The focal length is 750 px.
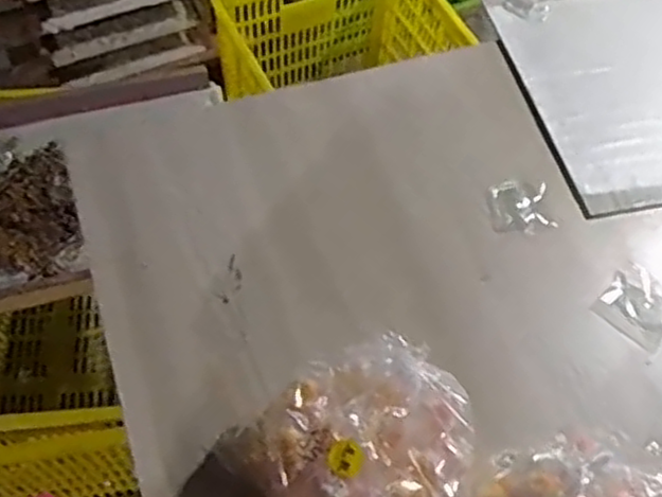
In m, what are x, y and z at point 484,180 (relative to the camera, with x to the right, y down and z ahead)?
(0.184, -0.081, 0.900)

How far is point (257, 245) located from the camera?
2.793 feet

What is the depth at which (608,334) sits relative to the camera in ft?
2.657

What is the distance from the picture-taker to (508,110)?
3.151ft

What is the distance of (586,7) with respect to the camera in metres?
1.055

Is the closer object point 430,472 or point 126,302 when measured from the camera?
point 430,472

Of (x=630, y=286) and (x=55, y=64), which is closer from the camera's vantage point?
(x=630, y=286)

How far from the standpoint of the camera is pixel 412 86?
0.957 m

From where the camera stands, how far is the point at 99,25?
59.95 inches

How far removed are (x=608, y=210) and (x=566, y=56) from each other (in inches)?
10.11

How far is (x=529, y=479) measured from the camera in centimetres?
68.2

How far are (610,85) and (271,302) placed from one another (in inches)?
21.57

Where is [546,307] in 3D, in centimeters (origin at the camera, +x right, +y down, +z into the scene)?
(23.8, 6.6, 83.2)

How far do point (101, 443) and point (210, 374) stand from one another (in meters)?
0.406

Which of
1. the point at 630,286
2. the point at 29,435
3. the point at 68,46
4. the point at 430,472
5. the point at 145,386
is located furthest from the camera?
the point at 68,46

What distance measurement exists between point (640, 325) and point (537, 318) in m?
0.106

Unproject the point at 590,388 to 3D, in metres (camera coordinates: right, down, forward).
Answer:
(0.269, 0.145, 0.778)

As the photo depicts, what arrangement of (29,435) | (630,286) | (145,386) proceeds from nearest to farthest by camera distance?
1. (145,386)
2. (630,286)
3. (29,435)

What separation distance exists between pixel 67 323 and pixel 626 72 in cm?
106.5

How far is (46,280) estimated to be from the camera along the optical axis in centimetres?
109.4

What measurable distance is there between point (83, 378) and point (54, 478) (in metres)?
0.336

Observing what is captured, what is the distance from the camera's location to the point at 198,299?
815 millimetres

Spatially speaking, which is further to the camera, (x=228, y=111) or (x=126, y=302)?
(x=228, y=111)
